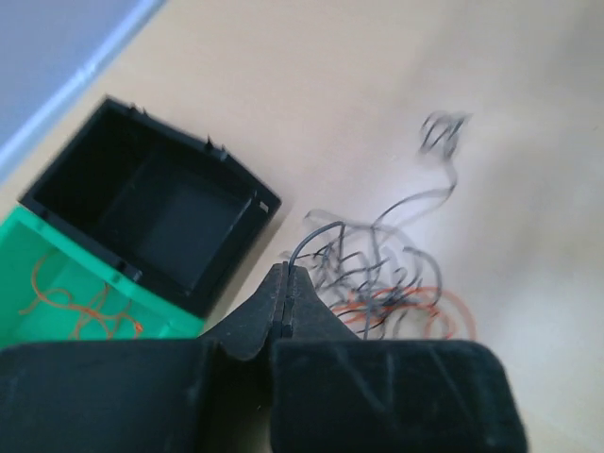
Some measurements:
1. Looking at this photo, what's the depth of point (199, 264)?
0.341 metres from the camera.
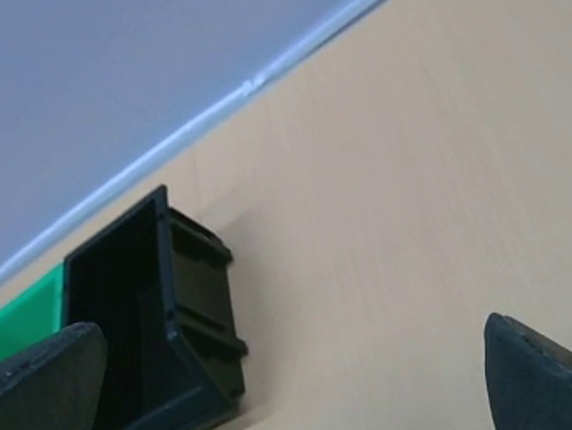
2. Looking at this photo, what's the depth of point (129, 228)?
0.534 metres from the camera.
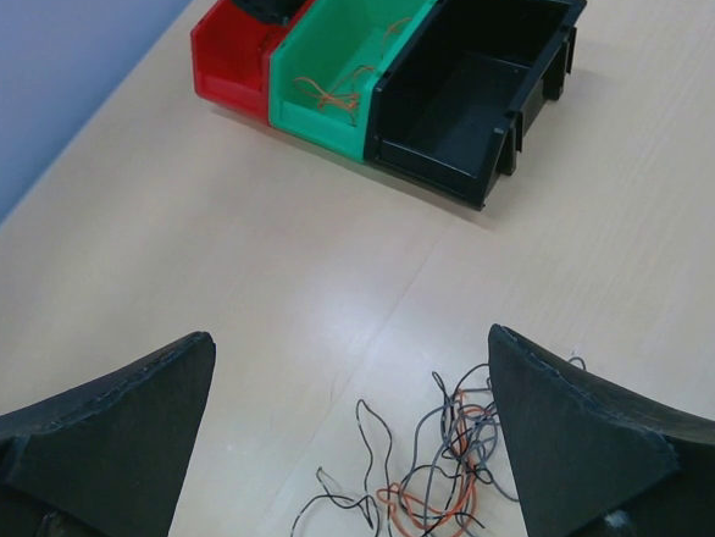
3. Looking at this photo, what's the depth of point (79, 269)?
0.522 metres from the camera.
